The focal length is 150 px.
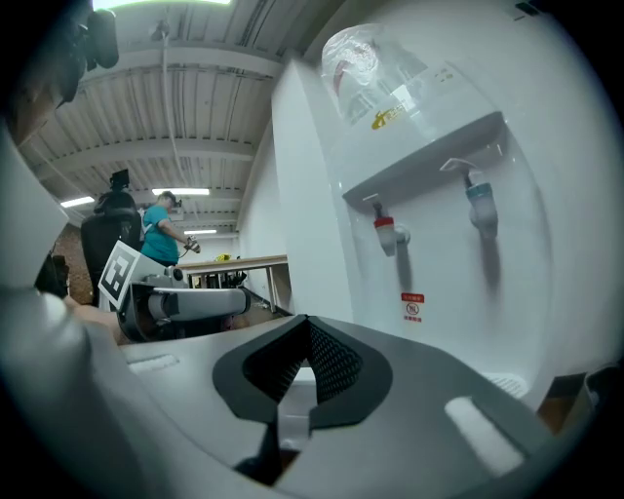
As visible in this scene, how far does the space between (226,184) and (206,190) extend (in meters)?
0.839

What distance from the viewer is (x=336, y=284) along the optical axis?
56.3 cm

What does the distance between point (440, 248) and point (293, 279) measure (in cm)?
81.0

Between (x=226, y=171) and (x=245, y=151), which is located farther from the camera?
(x=226, y=171)

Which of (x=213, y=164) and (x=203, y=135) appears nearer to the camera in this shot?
(x=203, y=135)

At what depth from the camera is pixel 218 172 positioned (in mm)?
2640

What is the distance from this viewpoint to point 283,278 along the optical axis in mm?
1694

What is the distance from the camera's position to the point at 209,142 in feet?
5.929

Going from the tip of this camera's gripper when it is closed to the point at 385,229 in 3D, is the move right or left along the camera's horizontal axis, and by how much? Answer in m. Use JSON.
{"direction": "right", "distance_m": 0.099}

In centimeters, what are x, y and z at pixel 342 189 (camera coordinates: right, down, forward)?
(5.6, -10.0, 24.4)

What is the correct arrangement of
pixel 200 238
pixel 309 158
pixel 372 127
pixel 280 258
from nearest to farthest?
pixel 372 127 < pixel 309 158 < pixel 280 258 < pixel 200 238

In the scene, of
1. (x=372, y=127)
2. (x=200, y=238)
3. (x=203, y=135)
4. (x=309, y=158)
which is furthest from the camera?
(x=200, y=238)

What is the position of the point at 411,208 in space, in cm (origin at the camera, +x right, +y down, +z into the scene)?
(14.2, -5.4, 17.9)

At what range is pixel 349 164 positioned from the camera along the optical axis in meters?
0.222

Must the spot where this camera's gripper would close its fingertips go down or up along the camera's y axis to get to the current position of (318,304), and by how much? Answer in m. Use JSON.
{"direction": "down", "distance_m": 0.230}

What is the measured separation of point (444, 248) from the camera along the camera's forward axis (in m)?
0.147

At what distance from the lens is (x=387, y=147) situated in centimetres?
16.2

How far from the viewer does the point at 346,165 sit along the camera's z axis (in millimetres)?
227

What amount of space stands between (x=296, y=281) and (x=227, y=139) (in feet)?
8.682

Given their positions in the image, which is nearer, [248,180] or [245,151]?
[245,151]

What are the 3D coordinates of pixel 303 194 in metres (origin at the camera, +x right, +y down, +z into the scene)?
(-0.036, -0.266, 0.722)

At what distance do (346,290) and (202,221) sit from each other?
506.0 centimetres

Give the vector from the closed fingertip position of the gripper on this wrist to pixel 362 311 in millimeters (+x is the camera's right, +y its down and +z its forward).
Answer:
(97, 61, 130)

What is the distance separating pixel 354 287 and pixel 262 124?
261.8cm

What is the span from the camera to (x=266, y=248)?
6.890 ft

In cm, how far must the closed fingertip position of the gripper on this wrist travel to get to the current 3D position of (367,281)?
16.5

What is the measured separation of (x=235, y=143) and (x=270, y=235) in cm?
178.2
